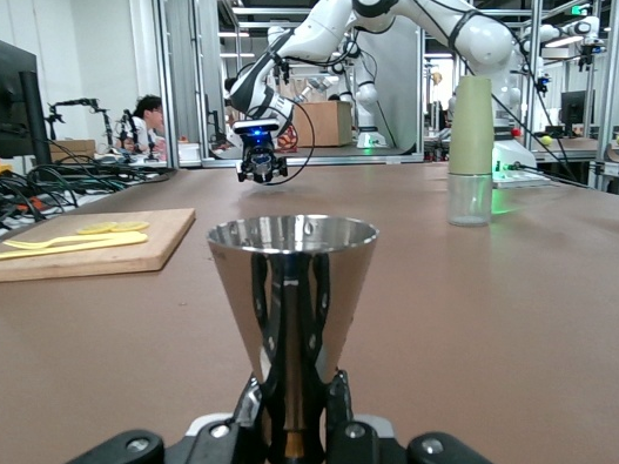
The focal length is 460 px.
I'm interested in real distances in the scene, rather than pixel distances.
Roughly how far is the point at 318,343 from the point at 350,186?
1.15 meters

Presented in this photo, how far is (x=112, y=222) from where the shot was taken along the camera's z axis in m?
0.72

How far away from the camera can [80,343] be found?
36.6 cm

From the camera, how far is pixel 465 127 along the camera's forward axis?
696 mm

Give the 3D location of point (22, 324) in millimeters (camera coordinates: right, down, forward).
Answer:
(-250, 81, 405)

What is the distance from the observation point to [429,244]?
621mm

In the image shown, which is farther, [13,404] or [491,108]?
[491,108]

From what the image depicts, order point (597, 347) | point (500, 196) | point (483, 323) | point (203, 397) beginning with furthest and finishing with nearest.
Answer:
point (500, 196)
point (483, 323)
point (597, 347)
point (203, 397)

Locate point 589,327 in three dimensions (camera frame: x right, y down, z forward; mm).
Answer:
(225, 77, 357)

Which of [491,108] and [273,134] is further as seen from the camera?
[273,134]

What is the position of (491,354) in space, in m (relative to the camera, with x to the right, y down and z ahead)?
(0.131, 0.088, 0.322)

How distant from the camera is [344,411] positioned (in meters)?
0.13

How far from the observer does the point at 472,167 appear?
0.70m

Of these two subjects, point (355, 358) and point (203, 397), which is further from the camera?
point (355, 358)

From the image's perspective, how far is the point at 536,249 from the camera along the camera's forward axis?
576 millimetres

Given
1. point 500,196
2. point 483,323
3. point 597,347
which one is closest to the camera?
point 597,347

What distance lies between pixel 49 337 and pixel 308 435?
0.33 meters

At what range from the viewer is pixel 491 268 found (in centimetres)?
50.9

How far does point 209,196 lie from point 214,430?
3.406 feet

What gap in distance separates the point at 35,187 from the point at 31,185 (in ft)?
0.05

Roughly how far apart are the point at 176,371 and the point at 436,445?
9.69 inches

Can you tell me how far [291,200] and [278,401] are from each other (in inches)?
35.76

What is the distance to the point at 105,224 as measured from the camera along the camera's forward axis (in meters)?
0.70
